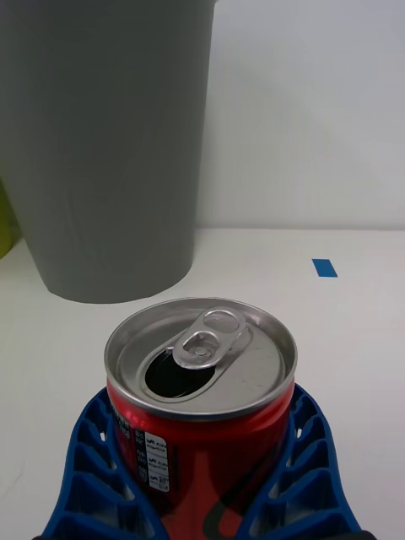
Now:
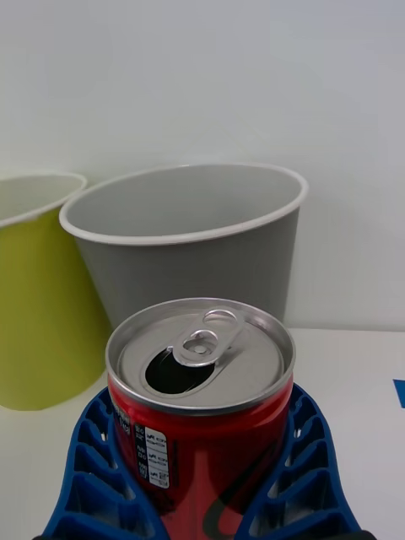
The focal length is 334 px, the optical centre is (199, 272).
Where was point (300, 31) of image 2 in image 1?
out of view
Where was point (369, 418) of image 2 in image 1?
[284, 284]
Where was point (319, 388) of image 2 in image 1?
[236, 266]
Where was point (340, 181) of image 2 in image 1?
[259, 46]
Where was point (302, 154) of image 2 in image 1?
[221, 9]
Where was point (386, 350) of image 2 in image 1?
[304, 241]
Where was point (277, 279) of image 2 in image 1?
[182, 81]
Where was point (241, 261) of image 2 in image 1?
[135, 18]
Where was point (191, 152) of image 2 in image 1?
out of view
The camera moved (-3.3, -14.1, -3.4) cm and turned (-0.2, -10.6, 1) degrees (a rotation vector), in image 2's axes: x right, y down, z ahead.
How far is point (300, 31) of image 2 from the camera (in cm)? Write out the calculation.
In image 1: out of view, so can't triangulate
Estimated depth ~ 29.8 cm
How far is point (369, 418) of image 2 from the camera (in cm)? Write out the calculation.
In image 1: (284, 284)
Lens distortion: small
With the camera's turn undone = (284, 284) rotated by (0.2, 10.6, -1) degrees = (354, 281)
Parallax in y = 281 - 418 = -137 px
Pixels from centre = 281 - 272 = 9 px
Depth = (focal length * move down - pixels from centre * move ahead) / parallax = (334 * (-14.1) - 9 * (-3.4)) / (-137) = (-4709.4 - (-30.6)) / (-137) = -4678.8 / (-137) = 34.2 cm
